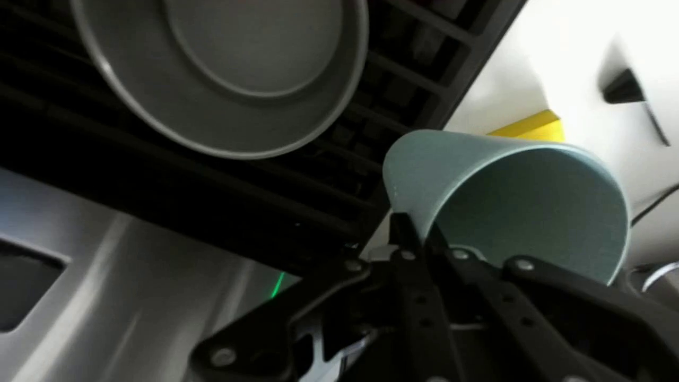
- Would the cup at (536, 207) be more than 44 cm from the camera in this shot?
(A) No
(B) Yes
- A
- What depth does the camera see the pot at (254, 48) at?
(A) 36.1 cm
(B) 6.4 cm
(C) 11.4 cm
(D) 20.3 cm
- A
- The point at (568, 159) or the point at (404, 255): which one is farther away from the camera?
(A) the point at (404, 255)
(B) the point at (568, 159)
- B
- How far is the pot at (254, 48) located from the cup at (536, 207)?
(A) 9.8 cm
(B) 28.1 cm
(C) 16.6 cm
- B
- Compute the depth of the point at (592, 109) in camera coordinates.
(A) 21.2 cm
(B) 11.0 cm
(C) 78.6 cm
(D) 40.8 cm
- D
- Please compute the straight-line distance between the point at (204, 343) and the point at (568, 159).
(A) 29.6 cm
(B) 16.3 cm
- B
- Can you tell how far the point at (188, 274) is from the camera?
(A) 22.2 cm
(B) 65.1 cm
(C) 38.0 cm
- C
